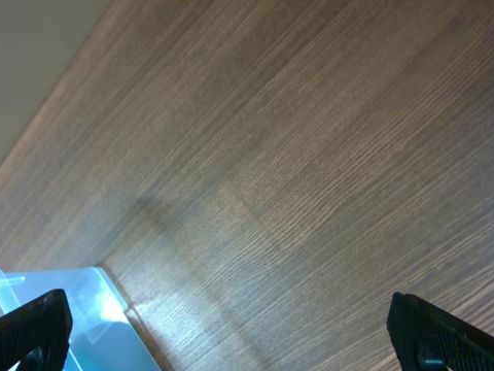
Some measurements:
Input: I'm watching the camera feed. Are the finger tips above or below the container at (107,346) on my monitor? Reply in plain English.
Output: The finger tips appear above the container at (107,346) in the photo.
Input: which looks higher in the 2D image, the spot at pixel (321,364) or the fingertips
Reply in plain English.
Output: The fingertips are higher in the 2D image.
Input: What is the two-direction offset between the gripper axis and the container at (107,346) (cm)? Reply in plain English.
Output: It's 13.6 cm left and 22.4 cm down in the gripper's frame.
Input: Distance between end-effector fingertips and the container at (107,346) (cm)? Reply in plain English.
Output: The container is 31.2 cm away.
